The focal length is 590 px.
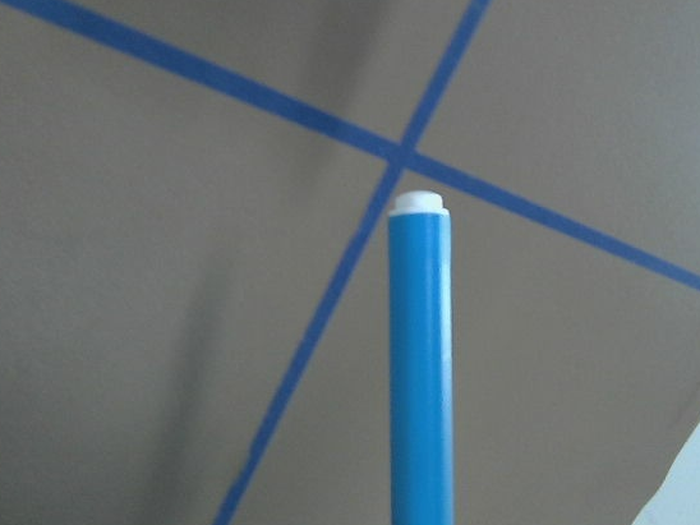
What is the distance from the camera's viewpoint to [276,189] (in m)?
0.272

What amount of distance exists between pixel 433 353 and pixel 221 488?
0.245m

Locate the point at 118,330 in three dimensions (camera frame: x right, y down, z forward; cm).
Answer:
(-10.5, 3.1, 27.0)

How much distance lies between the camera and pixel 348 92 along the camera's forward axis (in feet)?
0.872

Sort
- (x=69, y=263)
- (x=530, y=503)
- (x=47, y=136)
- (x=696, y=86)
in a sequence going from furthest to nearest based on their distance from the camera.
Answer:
1. (x=530, y=503)
2. (x=696, y=86)
3. (x=69, y=263)
4. (x=47, y=136)

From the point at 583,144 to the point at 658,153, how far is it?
0.209 ft

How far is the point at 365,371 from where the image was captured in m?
0.338

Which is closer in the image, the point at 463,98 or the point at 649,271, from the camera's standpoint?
the point at 463,98

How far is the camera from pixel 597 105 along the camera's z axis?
0.324 meters

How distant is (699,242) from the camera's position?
0.410 metres

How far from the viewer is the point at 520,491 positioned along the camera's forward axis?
1.473ft

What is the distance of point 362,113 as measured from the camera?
273 mm

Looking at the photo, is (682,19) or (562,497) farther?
(562,497)

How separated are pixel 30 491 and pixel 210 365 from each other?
0.332ft

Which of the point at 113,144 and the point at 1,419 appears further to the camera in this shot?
the point at 1,419

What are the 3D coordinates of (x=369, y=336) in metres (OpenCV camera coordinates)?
(0.011, 0.041, 0.329)

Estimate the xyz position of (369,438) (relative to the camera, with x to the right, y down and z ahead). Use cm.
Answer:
(1.2, 10.8, 36.2)

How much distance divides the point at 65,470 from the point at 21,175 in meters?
0.147

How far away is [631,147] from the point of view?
348 mm

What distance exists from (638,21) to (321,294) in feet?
0.738

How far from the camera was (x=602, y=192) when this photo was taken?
1.160 feet

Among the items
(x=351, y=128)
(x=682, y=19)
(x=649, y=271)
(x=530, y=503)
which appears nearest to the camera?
(x=351, y=128)

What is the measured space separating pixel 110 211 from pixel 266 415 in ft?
0.458
